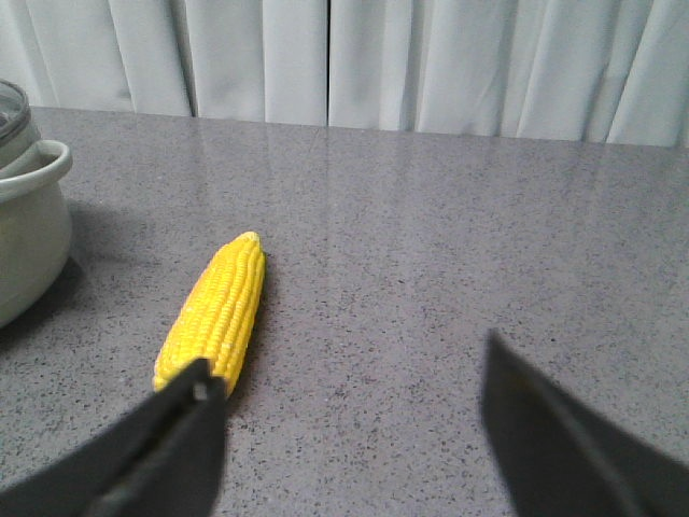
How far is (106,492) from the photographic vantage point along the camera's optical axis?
2.65 inches

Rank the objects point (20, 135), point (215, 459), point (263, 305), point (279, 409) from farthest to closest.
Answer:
1. point (263, 305)
2. point (20, 135)
3. point (279, 409)
4. point (215, 459)

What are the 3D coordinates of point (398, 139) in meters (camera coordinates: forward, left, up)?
(0.734, -0.080, 0.147)

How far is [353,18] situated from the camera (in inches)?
27.11

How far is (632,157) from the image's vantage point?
2.295 ft

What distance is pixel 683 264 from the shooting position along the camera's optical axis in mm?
491

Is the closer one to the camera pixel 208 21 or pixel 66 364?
pixel 66 364

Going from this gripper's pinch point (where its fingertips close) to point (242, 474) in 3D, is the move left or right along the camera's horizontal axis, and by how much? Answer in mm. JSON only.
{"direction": "left", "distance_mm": 59}

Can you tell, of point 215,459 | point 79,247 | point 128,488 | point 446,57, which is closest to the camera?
point 128,488

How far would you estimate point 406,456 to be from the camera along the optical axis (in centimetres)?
31.5

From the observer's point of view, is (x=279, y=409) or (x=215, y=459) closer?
(x=215, y=459)

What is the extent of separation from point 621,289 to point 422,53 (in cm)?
41.0

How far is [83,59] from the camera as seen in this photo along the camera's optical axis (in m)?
0.757

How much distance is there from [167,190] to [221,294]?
271 millimetres

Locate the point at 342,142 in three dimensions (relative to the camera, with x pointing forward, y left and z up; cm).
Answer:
(72.1, -0.2, 14.1)

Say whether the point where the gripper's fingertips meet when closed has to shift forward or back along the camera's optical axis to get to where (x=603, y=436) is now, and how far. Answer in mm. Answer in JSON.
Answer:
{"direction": "back", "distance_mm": 38}

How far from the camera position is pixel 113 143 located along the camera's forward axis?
27.22 inches

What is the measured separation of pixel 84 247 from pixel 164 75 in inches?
14.13

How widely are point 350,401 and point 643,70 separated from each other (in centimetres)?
60.2

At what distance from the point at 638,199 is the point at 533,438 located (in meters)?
0.599

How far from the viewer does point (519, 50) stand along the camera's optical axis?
2.258ft

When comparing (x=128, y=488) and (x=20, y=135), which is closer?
(x=128, y=488)

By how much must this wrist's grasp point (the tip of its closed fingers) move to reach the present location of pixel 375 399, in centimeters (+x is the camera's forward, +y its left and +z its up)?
(23.3, -1.9, -6.9)

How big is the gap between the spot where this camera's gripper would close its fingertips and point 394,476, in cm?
21.3

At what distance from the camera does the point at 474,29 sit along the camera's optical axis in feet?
2.213

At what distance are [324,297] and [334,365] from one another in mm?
76

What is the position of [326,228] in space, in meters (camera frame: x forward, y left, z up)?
(0.531, 0.014, 0.017)
